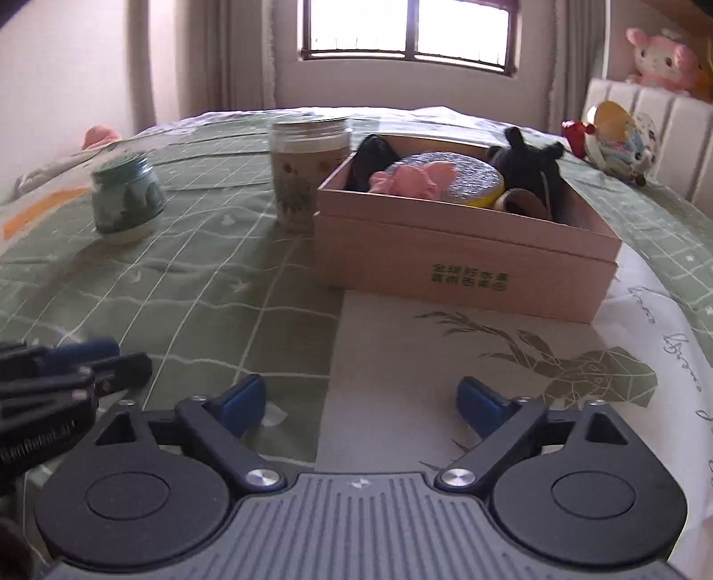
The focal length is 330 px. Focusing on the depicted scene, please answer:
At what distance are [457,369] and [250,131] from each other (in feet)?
2.567

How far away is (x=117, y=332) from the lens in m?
0.179

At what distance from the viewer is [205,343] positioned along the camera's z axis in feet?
0.581

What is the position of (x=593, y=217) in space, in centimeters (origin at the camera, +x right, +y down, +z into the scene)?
(17.4, -6.2, 19.9)

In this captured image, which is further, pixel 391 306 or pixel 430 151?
pixel 430 151

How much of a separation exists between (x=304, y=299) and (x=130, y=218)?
0.211 metres

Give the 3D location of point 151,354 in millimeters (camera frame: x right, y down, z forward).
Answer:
(-124, 32, 168)

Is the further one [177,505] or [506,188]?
[506,188]

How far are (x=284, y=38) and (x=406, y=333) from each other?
2292 mm

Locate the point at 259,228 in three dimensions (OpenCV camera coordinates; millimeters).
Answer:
(-93, -66, 293)

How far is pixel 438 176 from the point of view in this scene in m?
0.230

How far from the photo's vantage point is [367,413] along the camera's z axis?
0.482ft

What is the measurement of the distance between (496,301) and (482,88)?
215.7 centimetres

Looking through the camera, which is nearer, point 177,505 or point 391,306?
point 177,505

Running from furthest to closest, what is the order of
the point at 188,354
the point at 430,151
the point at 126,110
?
the point at 126,110, the point at 430,151, the point at 188,354

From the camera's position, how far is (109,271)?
0.769 ft

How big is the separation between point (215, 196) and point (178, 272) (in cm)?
16.1

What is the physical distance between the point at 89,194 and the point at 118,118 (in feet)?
3.735

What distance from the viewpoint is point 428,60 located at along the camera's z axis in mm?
1708

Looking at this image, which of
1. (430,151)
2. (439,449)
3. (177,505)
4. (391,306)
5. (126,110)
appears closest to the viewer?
(177,505)

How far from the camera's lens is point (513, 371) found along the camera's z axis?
0.166 metres

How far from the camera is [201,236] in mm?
279

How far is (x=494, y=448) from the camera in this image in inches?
2.58
